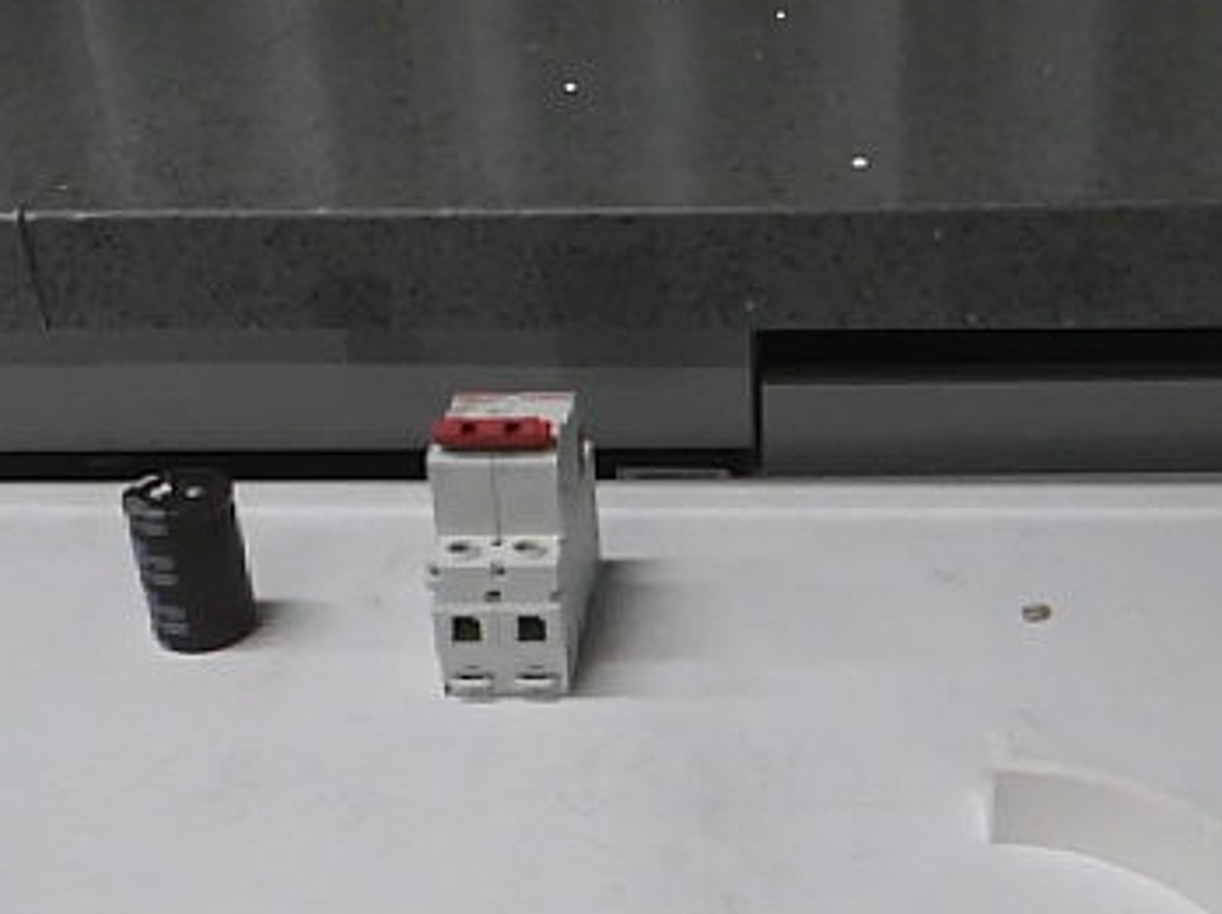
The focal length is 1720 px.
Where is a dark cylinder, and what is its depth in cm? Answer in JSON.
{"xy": [187, 534], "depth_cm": 47.9}
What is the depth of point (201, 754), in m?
0.46
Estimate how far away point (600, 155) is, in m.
0.57
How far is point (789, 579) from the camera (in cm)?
52.1
